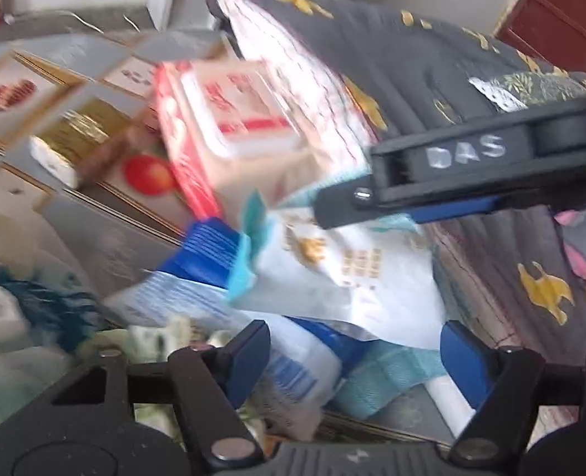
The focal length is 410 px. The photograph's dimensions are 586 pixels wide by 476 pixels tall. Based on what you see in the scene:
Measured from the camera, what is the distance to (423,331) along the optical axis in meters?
0.195

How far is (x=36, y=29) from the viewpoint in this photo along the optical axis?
3.959 ft

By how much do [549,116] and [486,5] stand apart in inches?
111.33

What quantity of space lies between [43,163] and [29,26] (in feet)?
4.771

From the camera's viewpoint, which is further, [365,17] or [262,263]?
[365,17]

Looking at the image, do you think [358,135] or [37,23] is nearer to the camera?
[358,135]

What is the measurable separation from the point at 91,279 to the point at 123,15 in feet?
5.245

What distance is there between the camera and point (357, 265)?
8.27 inches

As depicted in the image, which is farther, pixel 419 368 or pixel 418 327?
pixel 419 368

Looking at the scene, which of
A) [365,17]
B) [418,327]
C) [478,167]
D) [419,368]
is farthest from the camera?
[365,17]

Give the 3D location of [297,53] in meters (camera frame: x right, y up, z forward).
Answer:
(0.000, 0.176, 0.371)

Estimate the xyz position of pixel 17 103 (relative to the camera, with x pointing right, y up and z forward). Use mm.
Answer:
(-276, 127, 325)

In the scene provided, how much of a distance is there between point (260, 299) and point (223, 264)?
0.038 meters

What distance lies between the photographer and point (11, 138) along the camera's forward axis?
29.9cm

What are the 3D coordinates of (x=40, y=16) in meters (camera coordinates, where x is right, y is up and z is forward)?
(-1.059, 0.864, 1.266)

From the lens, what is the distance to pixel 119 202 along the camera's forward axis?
299 millimetres

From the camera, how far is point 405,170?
0.427 feet

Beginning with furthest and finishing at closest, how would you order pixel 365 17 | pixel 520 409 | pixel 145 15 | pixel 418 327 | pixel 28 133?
pixel 145 15, pixel 365 17, pixel 28 133, pixel 418 327, pixel 520 409

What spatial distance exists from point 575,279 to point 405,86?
0.966ft

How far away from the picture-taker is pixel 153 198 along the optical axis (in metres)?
0.311

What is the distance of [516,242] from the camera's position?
0.350 m

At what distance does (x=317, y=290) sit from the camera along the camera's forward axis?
20.6 centimetres

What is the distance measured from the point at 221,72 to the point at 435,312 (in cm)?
27.4
